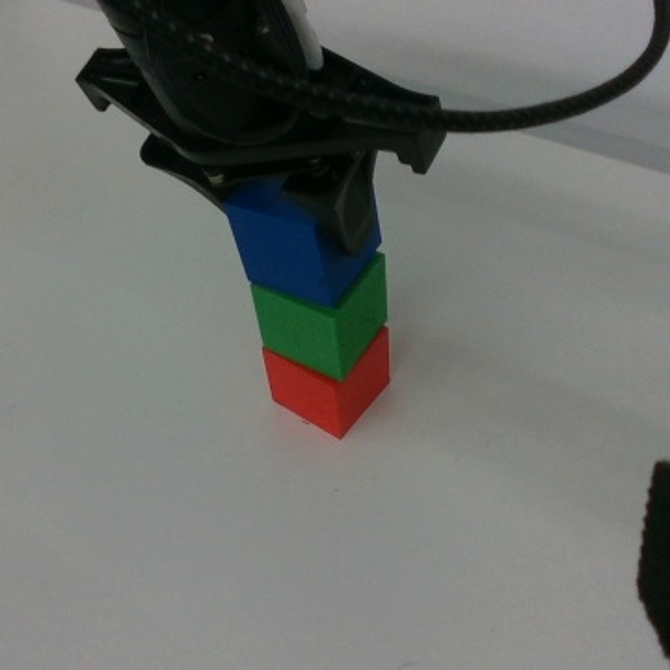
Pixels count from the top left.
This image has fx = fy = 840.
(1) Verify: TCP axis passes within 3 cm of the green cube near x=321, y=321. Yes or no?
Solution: no
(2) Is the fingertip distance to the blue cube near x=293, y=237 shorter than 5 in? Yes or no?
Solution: no
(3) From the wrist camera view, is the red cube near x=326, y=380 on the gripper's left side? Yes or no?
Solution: no
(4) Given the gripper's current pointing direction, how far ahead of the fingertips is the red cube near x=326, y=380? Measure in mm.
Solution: 305 mm
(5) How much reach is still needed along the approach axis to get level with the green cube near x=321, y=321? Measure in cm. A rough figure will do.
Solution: 28 cm
